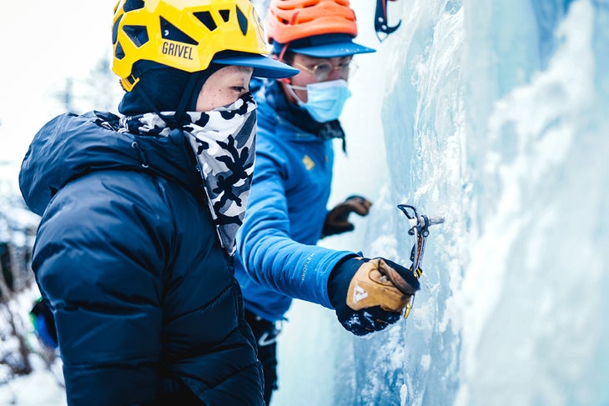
### Okay, and how long is the eyeglasses? Answer in m.
0.15

### What's the camera's distance to the blue face mask? Answer in m.
1.71

### length the ice screw hanger at (420, 240) please
Answer in m.
0.19

### Compare the ice screw hanger at (420, 240) with the eyeglasses: which one is closer to the camera?
ice screw hanger

